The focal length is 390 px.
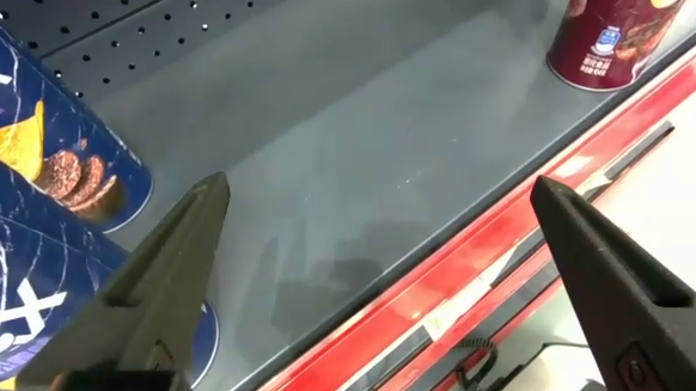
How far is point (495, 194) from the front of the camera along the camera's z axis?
0.254 meters

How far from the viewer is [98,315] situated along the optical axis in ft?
0.243

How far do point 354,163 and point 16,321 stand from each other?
0.204 metres

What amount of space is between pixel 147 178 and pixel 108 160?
3.9 centimetres

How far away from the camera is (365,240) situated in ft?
0.809

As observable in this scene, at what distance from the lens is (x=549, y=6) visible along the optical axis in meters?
0.345

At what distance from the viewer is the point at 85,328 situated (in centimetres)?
7.2

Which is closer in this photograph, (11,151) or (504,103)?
(11,151)

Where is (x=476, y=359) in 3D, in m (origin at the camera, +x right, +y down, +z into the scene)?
(0.310, 0.397, 0.940)

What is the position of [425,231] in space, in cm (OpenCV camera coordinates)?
(4.8, 2.3, 24.5)

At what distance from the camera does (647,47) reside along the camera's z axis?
0.848 ft

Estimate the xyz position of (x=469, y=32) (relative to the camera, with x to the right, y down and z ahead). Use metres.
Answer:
(0.104, -0.139, 0.339)

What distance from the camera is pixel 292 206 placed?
267mm

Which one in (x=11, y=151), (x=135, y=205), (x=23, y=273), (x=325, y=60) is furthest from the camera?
(x=325, y=60)

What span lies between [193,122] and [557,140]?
275mm

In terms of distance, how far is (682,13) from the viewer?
319 mm

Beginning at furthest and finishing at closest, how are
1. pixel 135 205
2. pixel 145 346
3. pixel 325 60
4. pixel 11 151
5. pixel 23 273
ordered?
pixel 325 60 > pixel 135 205 > pixel 11 151 > pixel 23 273 > pixel 145 346

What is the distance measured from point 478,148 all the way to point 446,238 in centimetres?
7.3

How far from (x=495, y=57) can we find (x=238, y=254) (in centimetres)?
25.0

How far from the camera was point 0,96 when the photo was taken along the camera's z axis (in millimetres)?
188

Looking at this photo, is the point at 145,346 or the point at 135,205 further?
the point at 135,205

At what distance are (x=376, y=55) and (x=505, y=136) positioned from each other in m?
0.131
